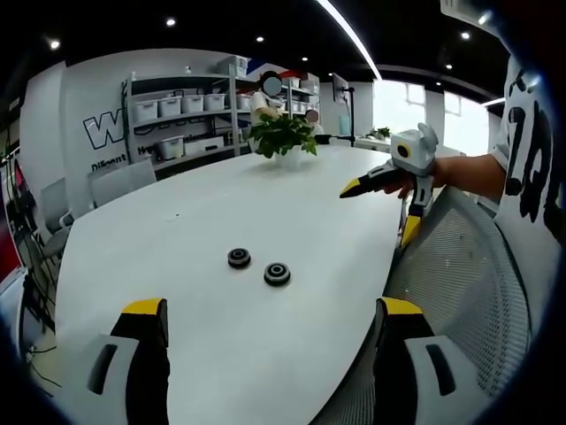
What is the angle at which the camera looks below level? around 28 degrees
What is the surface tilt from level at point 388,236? around 0 degrees
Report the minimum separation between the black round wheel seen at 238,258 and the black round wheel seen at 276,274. around 45 mm
